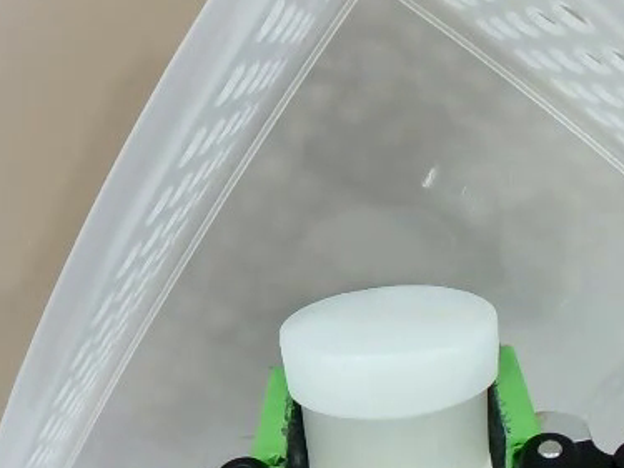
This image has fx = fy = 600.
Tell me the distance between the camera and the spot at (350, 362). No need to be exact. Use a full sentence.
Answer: In camera coordinates, the spot at (350, 362) has a depth of 121 mm.
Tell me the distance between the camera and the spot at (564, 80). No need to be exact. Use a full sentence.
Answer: In camera coordinates, the spot at (564, 80) has a depth of 134 mm.
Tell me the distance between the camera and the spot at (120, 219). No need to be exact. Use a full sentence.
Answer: In camera coordinates, the spot at (120, 219) has a depth of 98 mm.
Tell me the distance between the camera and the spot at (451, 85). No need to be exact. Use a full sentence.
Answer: In camera coordinates, the spot at (451, 85) has a depth of 151 mm.
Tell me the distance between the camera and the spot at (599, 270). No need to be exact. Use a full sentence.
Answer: In camera coordinates, the spot at (599, 270) has a depth of 166 mm.
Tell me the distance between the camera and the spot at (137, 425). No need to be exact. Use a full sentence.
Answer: In camera coordinates, the spot at (137, 425) has a depth of 192 mm.
